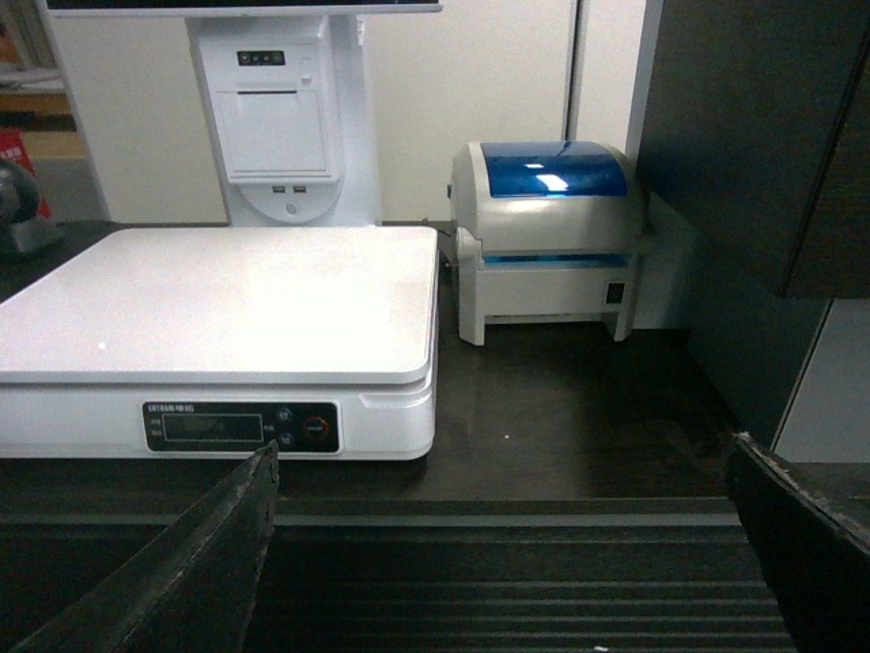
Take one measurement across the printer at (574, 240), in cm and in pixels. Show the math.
Actual size ≈ 16.9 cm
Endpoints: (456, 244), (640, 239)
Size in the image = sqrt((640 - 456)^2 + (244 - 239)^2) = 184 px
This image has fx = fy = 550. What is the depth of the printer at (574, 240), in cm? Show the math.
Depth = focal length * actual size / size in the image = 550 * 16.9 / 184 = 50.5 cm
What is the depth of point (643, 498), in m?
0.385
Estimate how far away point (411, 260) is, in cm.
51.8
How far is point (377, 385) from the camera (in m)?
0.368
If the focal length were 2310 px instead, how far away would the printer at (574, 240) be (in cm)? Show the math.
Depth = focal length * actual size / size in the image = 2310 * 16.9 / 184 = 212.2 cm
